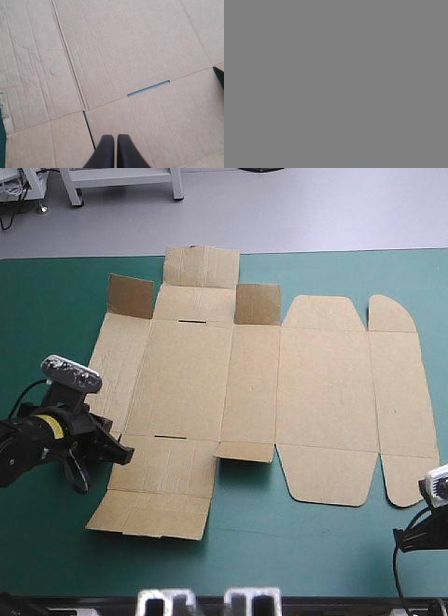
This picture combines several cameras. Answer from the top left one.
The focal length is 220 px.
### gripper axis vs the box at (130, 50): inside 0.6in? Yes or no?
No.

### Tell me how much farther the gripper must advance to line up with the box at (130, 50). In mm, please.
179

